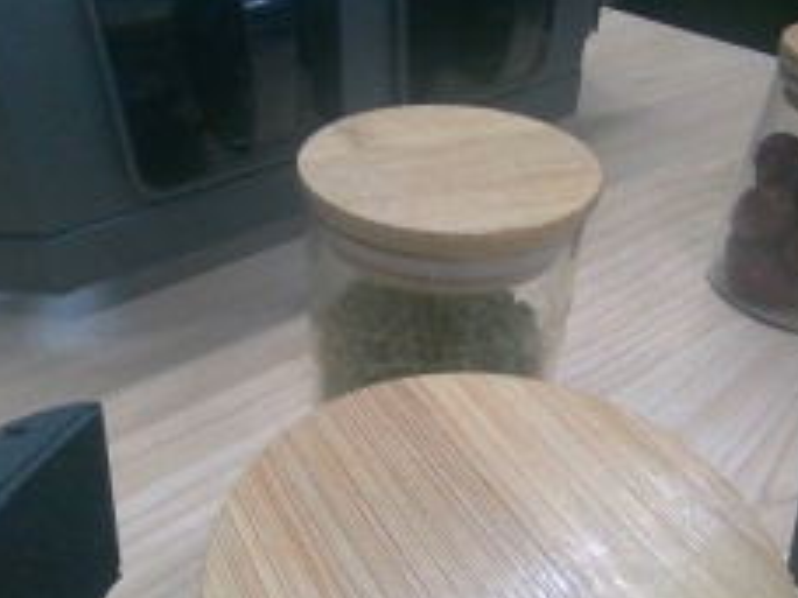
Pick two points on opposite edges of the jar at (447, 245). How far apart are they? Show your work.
Real size ≈ 5.7 cm
Opposite edges: (313, 257), (578, 235)
Size in the image = √((578 - 313)² + (257 - 235)²) = 266 px
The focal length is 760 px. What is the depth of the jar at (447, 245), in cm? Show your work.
Distance = focal length × real size / size in the image = 760 × 5.7 / 266 = 16.3 cm
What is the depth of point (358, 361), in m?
0.18
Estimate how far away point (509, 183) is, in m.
0.16
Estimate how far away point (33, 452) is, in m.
0.08
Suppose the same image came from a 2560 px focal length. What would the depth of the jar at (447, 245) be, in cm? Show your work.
Distance = focal length × real size / size in the image = 2560 × 5.7 / 266 = 54.9 cm
